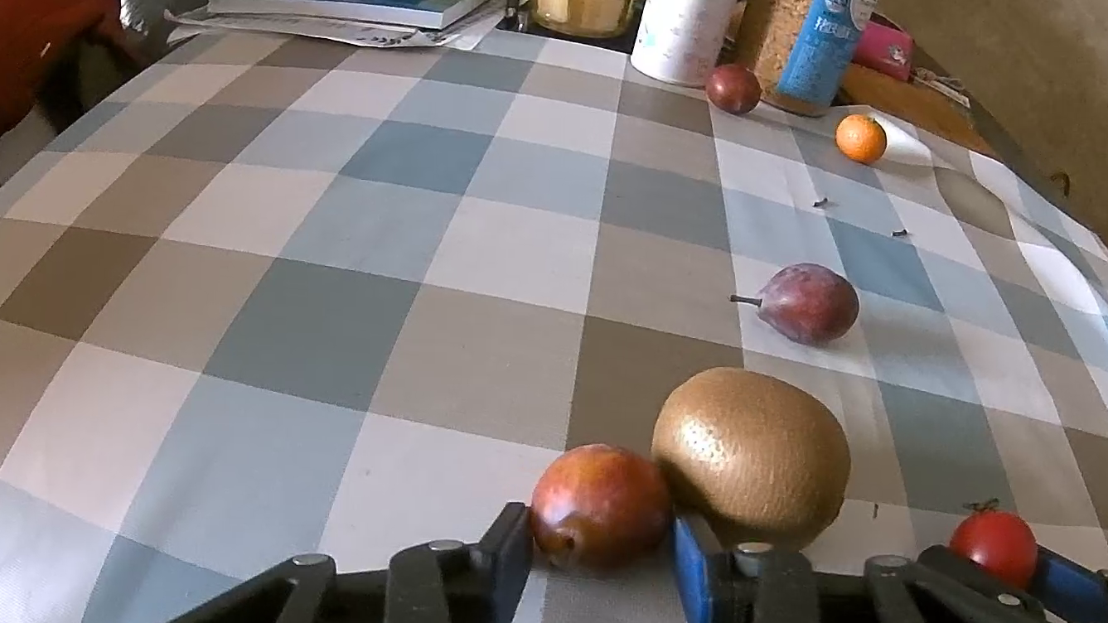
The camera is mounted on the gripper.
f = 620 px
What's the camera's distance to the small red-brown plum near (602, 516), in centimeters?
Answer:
14.4 centimeters
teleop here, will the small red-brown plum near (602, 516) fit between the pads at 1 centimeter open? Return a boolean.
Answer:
false
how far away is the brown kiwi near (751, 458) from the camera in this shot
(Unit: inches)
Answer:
6.1 inches
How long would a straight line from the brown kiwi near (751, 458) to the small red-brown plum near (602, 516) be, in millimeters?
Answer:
42 millimeters
